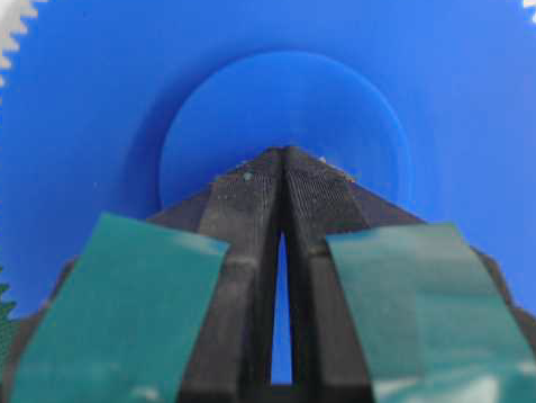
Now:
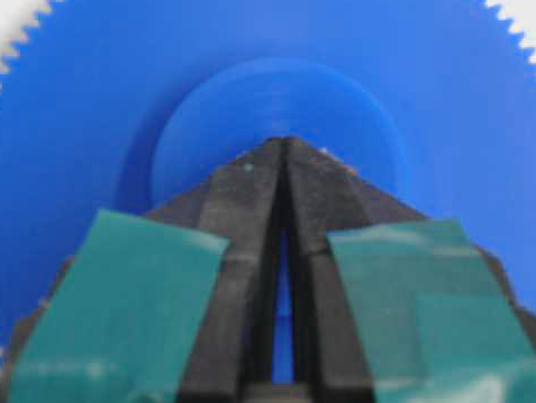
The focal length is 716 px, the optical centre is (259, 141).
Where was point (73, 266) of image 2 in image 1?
on the gripper
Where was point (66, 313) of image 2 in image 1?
on the gripper
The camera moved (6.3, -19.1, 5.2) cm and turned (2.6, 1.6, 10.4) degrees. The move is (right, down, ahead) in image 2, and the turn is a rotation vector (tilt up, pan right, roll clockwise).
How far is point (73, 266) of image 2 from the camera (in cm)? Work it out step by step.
Same point in image 1: it moves with the camera, so can't triangulate
Depth by eye ≈ 8.0 cm
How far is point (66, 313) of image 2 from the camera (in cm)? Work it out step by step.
Same point in image 1: it moves with the camera, so can't triangulate
Depth by eye ≈ 7.2 cm
